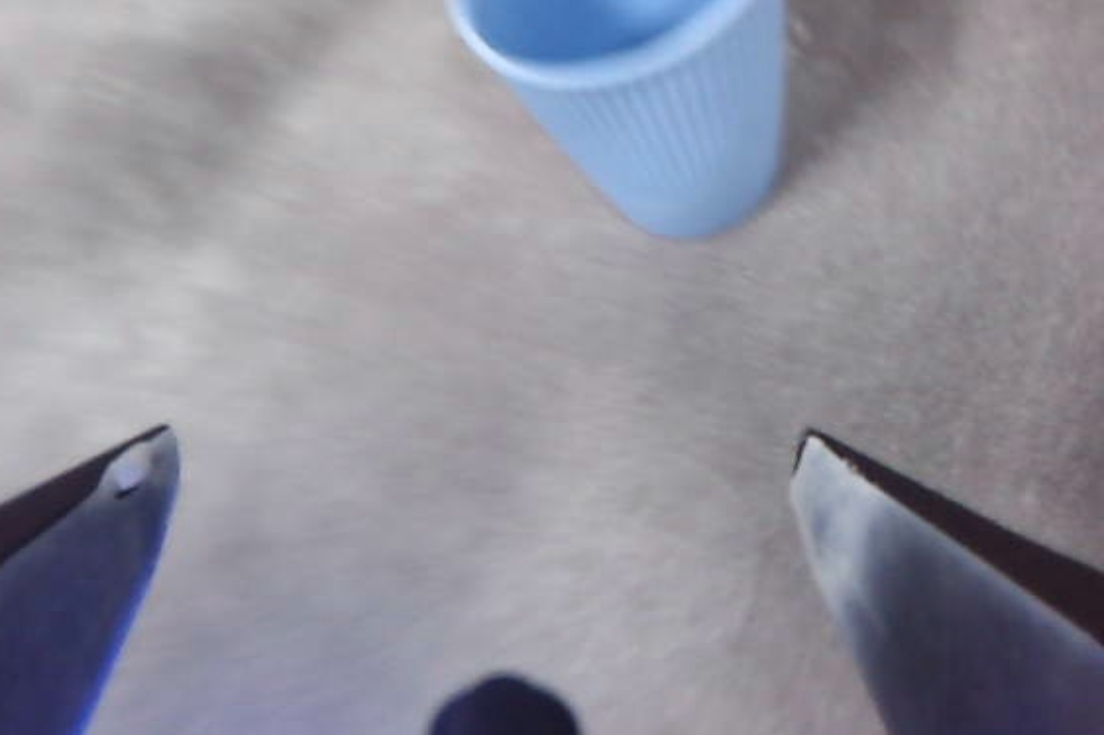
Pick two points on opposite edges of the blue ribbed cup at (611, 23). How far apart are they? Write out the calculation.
Actual size ≈ 8.0 cm
Endpoints: (454, 22), (782, 26)
Apparent size = √((782 - 454)² + (26 - 22)²) = 328 px
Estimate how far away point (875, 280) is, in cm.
26.1
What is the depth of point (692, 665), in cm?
23.7
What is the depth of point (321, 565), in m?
0.291
